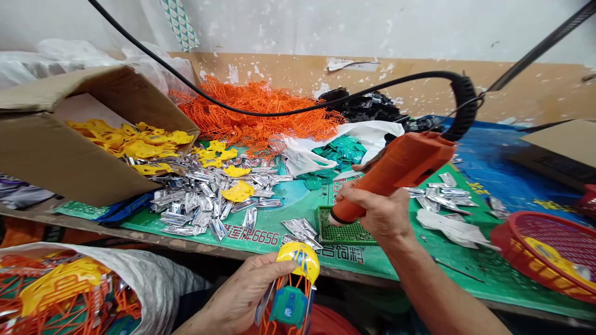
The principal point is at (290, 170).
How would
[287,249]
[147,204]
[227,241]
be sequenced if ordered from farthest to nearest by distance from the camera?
[147,204] → [227,241] → [287,249]

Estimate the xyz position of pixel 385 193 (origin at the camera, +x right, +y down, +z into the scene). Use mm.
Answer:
(107, 35, 167)

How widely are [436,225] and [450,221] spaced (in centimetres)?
4.0

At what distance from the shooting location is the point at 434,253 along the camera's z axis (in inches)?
10.77

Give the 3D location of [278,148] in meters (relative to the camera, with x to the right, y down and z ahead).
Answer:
(-0.041, -0.095, 0.488)

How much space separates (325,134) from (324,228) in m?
0.386

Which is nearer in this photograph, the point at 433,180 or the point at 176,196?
the point at 176,196

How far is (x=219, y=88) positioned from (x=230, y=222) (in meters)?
0.661

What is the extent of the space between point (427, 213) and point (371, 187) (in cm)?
27.9

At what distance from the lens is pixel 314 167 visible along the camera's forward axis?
0.371m

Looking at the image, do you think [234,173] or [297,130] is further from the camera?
[297,130]

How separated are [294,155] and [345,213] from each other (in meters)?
0.284

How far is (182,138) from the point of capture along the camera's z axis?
0.465m

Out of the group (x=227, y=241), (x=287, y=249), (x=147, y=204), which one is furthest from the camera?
(x=147, y=204)

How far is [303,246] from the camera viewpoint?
0.237m

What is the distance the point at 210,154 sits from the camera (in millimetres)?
507

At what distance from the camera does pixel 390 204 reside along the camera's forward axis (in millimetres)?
160

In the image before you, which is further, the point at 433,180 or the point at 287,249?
the point at 433,180

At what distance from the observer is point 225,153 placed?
19.84 inches

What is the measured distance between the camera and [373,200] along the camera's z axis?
16.1cm

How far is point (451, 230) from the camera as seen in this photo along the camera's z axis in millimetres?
299

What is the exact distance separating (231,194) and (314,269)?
0.250 m

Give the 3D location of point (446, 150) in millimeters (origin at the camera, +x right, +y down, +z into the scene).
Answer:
(125, -21, 119)
